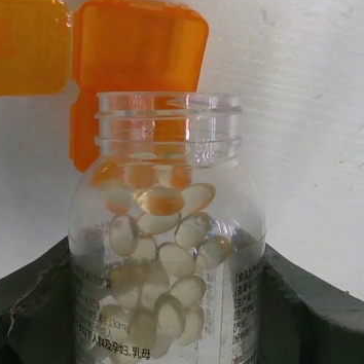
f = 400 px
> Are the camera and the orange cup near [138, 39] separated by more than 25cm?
no
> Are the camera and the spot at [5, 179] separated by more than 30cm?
no
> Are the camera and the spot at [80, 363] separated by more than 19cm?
no
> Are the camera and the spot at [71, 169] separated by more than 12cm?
yes
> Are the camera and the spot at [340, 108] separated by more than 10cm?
yes
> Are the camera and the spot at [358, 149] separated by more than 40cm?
no
